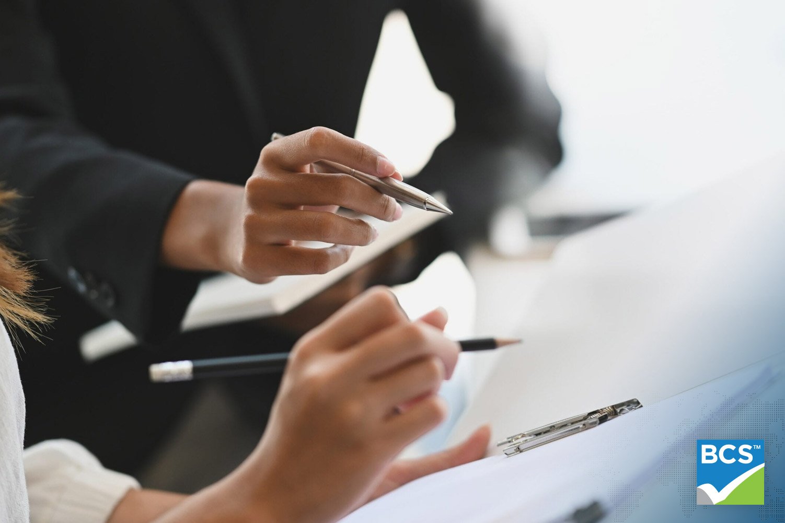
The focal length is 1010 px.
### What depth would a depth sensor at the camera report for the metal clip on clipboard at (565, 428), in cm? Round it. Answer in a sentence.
The estimated depth of the metal clip on clipboard at (565, 428) from the camera is 46 centimeters.

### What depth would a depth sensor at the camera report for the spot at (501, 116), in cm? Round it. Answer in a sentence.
The estimated depth of the spot at (501, 116) from the camera is 78 centimeters.

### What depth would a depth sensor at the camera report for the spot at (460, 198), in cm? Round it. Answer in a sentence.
The estimated depth of the spot at (460, 198) from the camera is 74 centimeters.

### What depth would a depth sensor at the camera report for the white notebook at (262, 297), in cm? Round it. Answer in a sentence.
The estimated depth of the white notebook at (262, 297) from the camera is 62 centimeters.

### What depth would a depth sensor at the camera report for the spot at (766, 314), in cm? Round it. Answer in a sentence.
The estimated depth of the spot at (766, 314) from the camera is 46 centimeters.

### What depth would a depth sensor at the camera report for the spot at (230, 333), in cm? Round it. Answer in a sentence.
The estimated depth of the spot at (230, 333) from the camera is 78 centimeters.

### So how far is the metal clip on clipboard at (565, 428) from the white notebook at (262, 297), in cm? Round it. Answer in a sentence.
The Euclidean distance from the metal clip on clipboard at (565, 428) to the white notebook at (262, 297) measures 23 centimeters.

